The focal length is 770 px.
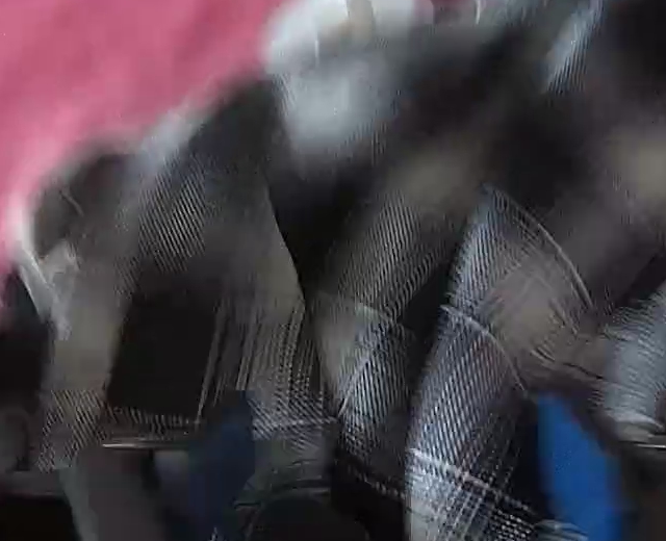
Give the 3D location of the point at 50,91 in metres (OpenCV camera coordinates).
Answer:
(-0.116, -0.071, 0.297)

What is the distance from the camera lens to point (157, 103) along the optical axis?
27.9 centimetres

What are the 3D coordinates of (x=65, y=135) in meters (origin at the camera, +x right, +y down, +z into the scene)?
(-0.103, -0.050, 0.282)

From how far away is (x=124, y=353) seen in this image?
0.15m

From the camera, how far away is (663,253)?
0.582 ft

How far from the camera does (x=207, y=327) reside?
0.15 m

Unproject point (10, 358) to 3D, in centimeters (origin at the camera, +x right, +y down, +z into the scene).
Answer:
(-7.0, 2.0, 15.9)

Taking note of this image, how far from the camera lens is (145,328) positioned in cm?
15.5

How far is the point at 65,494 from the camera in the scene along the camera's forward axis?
8.2 centimetres

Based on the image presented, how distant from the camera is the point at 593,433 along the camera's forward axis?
10.0 cm

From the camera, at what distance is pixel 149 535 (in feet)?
0.24

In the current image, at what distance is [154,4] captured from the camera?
30.8 cm
